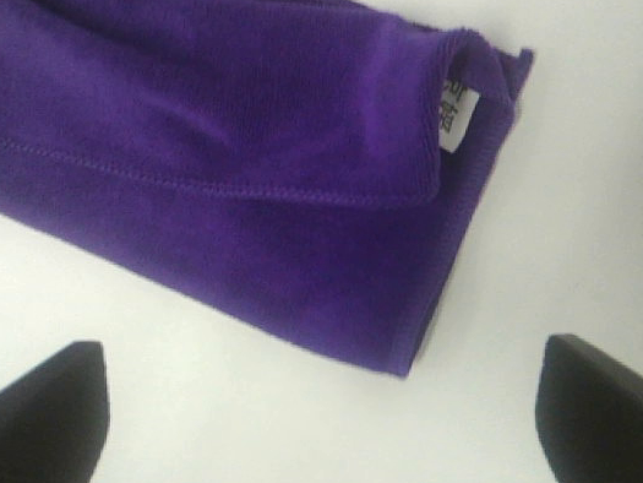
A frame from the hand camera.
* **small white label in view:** yes
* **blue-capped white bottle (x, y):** not in the image
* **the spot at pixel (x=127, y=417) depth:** 25.0 cm
